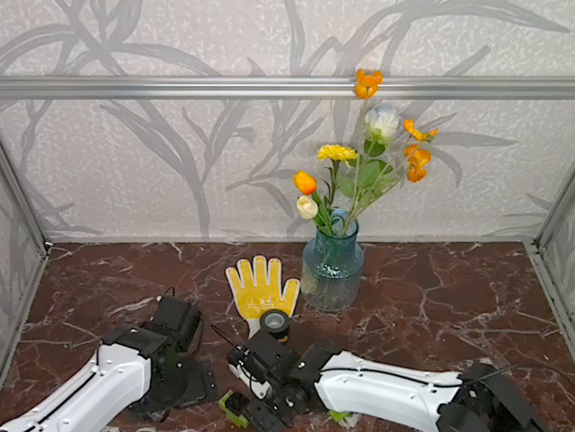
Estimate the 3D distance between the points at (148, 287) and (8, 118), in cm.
42.7
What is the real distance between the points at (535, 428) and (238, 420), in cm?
51.6
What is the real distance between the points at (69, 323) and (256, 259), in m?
0.42
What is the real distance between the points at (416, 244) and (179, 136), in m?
0.59
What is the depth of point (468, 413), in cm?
51.4
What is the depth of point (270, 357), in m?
0.74
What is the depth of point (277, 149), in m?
1.09
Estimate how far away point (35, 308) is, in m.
1.12
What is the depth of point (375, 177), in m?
0.95
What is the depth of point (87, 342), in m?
1.06
